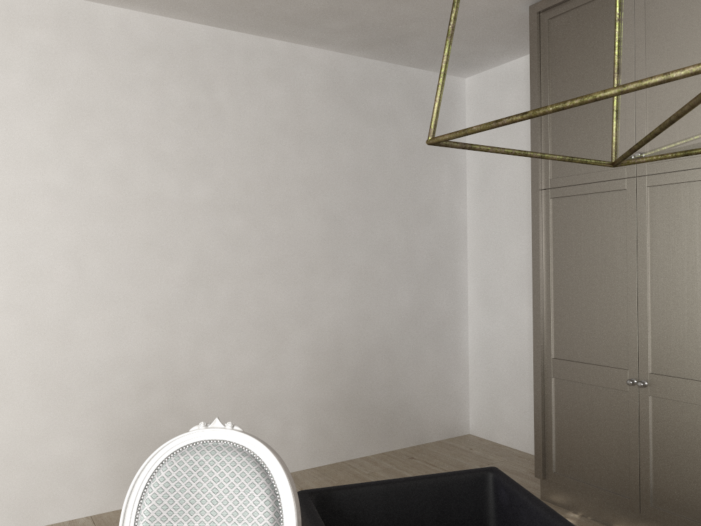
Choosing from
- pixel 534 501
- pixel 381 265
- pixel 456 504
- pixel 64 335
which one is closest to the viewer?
pixel 534 501

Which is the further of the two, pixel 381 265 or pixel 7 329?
pixel 381 265

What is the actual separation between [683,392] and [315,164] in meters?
2.13

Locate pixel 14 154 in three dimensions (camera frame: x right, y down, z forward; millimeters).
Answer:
(-1463, -472, 2640)

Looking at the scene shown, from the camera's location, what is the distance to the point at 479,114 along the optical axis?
395cm

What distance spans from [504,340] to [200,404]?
1.87 metres

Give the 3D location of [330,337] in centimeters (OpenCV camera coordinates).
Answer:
(-12, 43, 348)

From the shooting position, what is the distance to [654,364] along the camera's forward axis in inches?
95.6

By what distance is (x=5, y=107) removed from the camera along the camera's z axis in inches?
103

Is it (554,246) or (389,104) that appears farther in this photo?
(389,104)

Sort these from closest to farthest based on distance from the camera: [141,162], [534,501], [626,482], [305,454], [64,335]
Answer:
[534,501] < [626,482] < [64,335] < [141,162] < [305,454]

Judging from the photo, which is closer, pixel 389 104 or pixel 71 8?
pixel 71 8

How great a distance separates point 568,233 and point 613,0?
1001 millimetres

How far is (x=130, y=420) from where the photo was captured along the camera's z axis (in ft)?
9.49

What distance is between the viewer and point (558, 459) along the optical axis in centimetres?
283

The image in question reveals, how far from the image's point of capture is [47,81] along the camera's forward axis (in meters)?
2.71

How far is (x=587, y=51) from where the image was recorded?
2673 mm

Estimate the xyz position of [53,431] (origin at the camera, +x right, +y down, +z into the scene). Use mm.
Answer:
(-1328, 752, 2716)

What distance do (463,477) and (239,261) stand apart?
1.90m

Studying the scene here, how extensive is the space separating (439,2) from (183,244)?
1704 mm

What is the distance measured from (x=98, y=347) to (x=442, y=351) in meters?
2.10

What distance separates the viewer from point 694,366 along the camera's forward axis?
7.52ft

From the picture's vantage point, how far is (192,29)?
3066 millimetres
